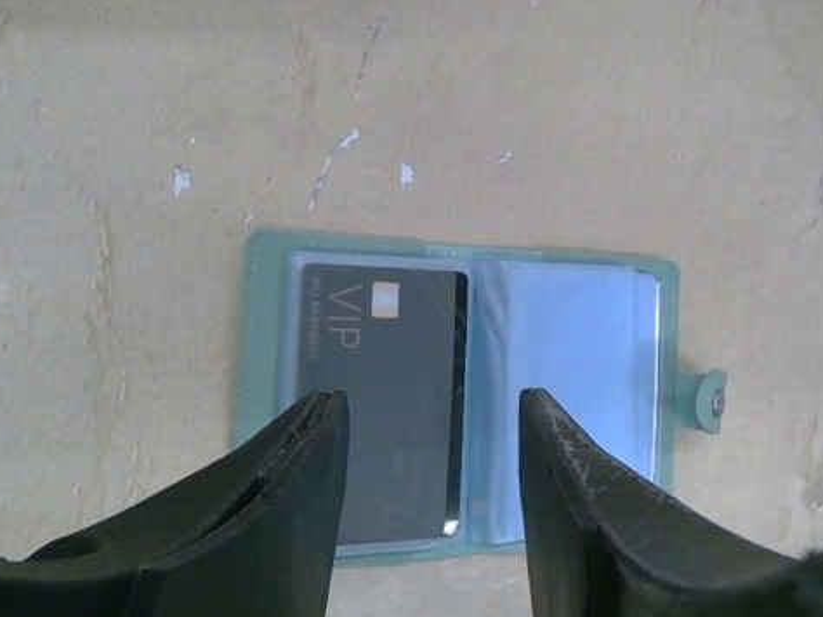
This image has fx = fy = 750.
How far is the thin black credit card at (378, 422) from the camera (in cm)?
23.1
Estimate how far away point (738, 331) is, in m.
0.299
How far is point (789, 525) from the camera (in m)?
0.306
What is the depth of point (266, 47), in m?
0.235
